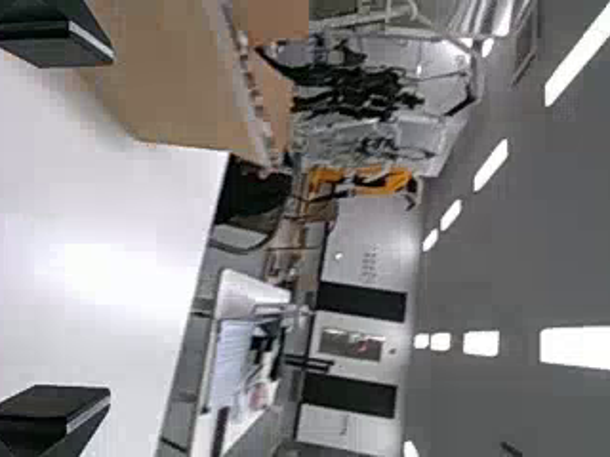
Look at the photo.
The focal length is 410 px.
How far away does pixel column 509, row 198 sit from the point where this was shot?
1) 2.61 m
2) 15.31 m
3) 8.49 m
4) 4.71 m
4)
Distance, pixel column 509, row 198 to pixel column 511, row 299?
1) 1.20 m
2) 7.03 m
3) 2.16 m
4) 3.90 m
1)
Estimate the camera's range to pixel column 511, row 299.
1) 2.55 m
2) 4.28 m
2)
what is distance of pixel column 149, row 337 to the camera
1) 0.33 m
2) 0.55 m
2)
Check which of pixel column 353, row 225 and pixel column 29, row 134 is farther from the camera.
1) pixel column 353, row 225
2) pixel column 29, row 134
1)
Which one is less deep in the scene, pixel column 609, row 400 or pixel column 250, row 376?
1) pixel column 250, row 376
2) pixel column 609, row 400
1)
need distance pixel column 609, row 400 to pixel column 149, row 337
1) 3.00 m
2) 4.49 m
1)
